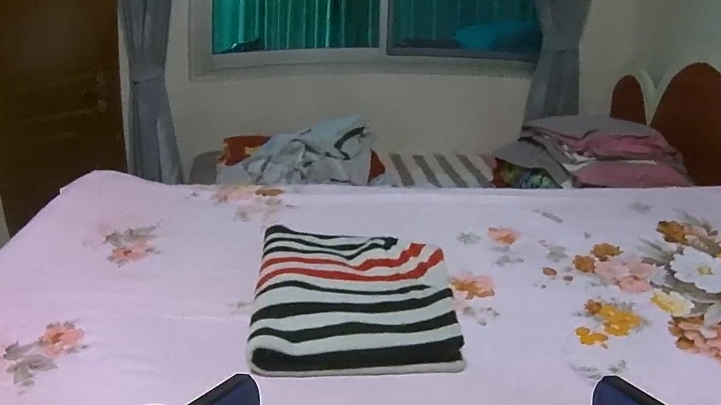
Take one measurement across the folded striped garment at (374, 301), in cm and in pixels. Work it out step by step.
Physical size: about 21.6 cm
Edges: (253, 301), (455, 301)
Size in pixels = 455 - 253 = 202 px
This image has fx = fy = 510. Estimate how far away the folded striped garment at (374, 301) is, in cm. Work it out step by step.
Depth = focal length * physical size / size in pixels = 510 * 21.6 / 202 = 54.5 cm
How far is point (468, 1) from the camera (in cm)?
216.7
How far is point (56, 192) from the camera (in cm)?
199.7
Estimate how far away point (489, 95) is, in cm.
230.3
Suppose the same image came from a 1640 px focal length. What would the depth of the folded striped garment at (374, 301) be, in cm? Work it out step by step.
Depth = focal length * physical size / size in pixels = 1640 * 21.6 / 202 = 175.4 cm
